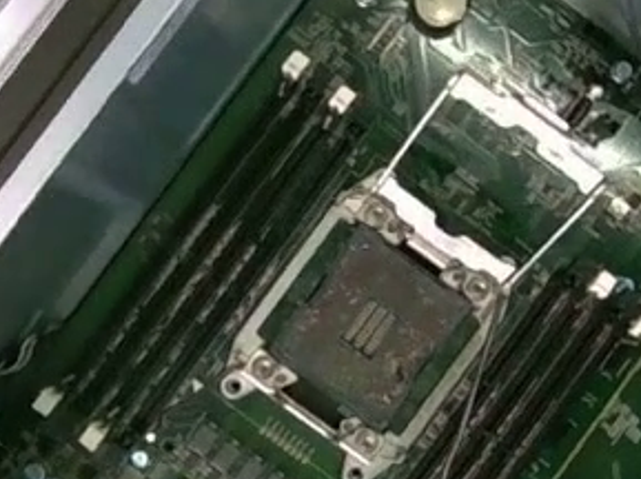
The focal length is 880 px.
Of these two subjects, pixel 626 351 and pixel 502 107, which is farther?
pixel 626 351

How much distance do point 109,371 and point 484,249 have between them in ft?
0.470

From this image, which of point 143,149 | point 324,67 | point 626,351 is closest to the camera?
point 143,149

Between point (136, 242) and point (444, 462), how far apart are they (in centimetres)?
14.0

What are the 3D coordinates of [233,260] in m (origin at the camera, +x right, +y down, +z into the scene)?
(-0.032, 0.008, 0.325)

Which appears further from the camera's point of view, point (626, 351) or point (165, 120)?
point (626, 351)

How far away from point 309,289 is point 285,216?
0.028 m

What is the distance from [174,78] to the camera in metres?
0.253

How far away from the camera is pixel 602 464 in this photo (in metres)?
0.325

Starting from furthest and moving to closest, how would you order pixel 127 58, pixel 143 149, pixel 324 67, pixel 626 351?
1. pixel 324 67
2. pixel 626 351
3. pixel 143 149
4. pixel 127 58

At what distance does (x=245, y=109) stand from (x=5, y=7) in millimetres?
108

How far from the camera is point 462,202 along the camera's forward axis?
0.330m

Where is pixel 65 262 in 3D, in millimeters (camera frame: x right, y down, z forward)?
(-84, 8, 290)

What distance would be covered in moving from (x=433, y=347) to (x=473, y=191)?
2.37 inches

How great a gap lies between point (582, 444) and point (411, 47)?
15.7 cm

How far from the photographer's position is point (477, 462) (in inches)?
12.59

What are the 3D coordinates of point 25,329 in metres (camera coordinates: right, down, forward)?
(-0.102, 0.031, 0.305)

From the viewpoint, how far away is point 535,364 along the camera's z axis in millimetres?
321

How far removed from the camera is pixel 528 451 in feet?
1.050

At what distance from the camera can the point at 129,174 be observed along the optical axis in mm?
279

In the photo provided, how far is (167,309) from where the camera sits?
12.75 inches

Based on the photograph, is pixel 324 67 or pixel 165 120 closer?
pixel 165 120

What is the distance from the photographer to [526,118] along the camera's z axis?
0.283 m
